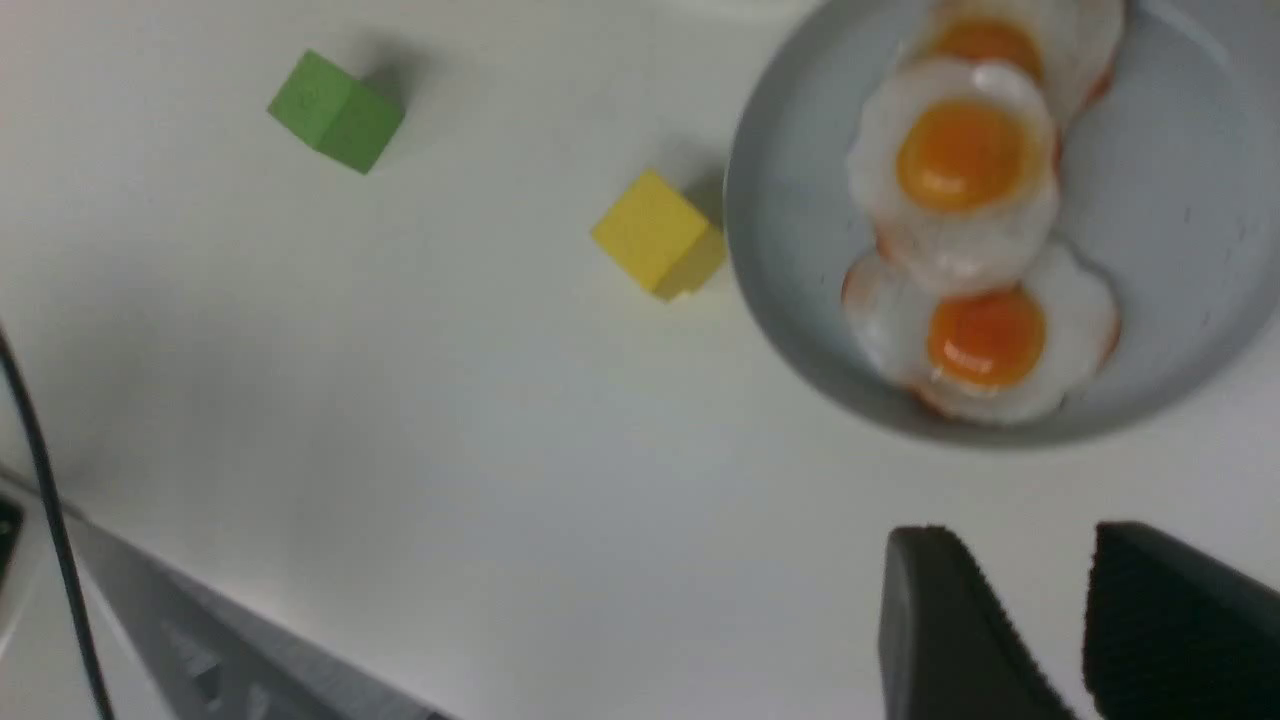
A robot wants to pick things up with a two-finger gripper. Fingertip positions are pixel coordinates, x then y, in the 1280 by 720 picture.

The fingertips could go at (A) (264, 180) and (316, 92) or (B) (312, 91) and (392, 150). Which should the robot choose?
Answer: B

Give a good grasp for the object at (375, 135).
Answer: [[303, 187], [406, 52]]

